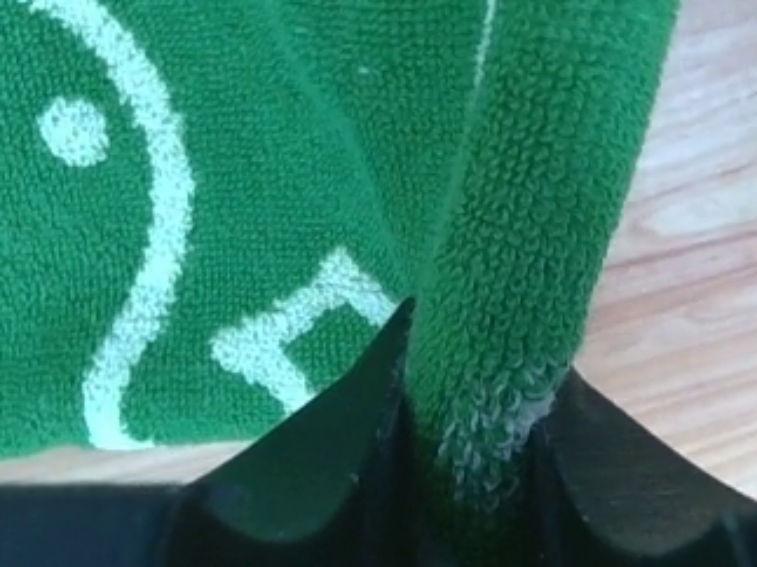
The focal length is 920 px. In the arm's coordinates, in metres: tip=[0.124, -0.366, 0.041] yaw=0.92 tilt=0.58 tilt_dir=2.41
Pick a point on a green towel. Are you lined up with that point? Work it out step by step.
Green towel: pixel (57, 106)
Spot straight below the gripper: (463, 334)
Error right in the picture ≈ -0.070 m
Error up in the picture ≈ 0.034 m
Picture right, in the arm's axes = (cos(yaw), sin(yaw)) = (cos(0.92), sin(0.92)) = (0.606, 0.796)
Picture up, in the arm's axes = (-sin(yaw), cos(yaw)) = (-0.796, 0.606)
Move = error right × picture right + error up × picture up = -0.070 × (0.606, 0.796) + 0.034 × (-0.796, 0.606) = (-0.069, -0.035) m
New position = tip + move = (0.124, -0.366) + (-0.069, -0.035) = (0.055, -0.401) m
Distance to move = √((-0.069)² + (-0.035)²) = 0.077 m
Lined up (within 0.02 m)? 0.077 ≥ 0.02, so no
